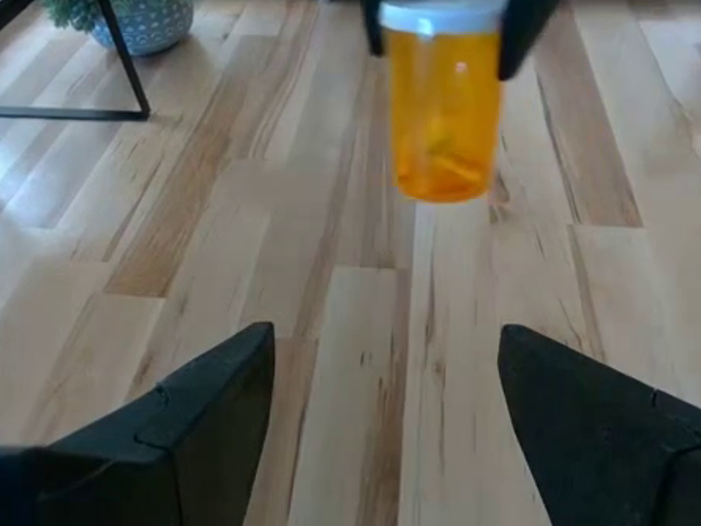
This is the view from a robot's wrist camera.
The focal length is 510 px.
the depth at point <359, 509>? Reply in plain English.
=> 21.3 cm, roughly.
Of point <592, 476> and point <273, 239>, which sits deeper in the scene? Reply in plain English.
=> My answer is point <273, 239>.
camera to point <583, 60> distance pls
Reply in plain English.
=> Somewhere near 41.4 cm.
Point <224, 33> is how far from the camera? Reply in plain English.
=> Roughly 47.3 cm from the viewpoint.
